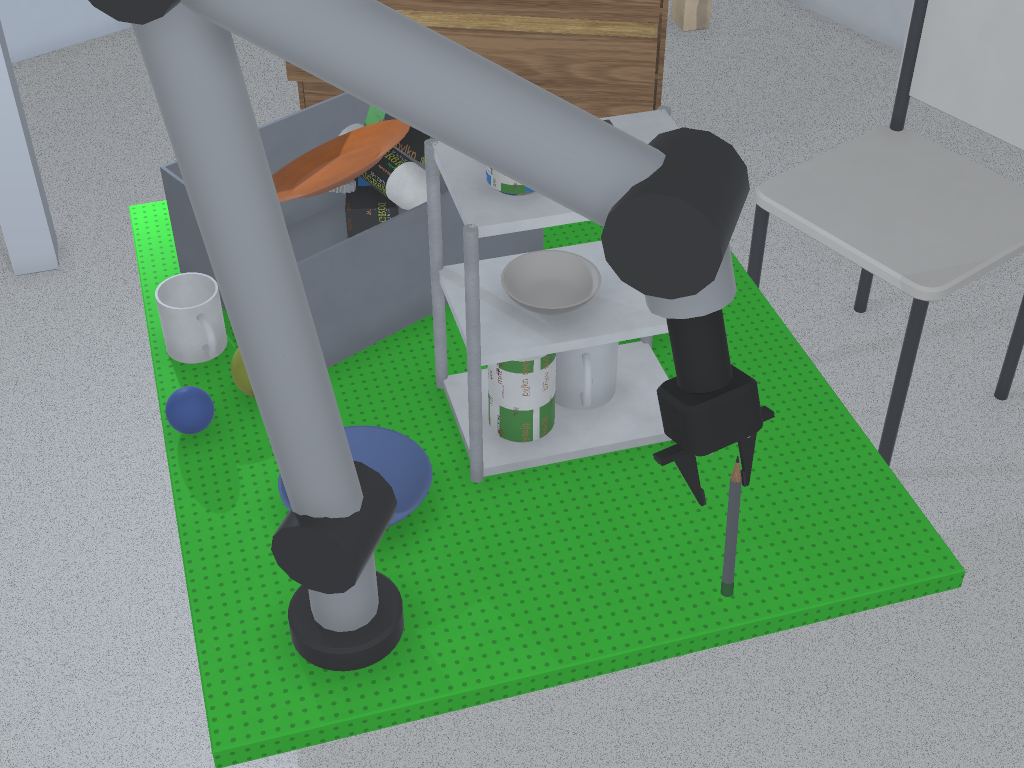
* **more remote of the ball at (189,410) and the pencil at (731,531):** ball
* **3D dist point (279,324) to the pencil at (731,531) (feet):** 1.3
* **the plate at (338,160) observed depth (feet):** 6.0
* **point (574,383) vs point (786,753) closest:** point (574,383)
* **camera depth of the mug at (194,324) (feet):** 5.6
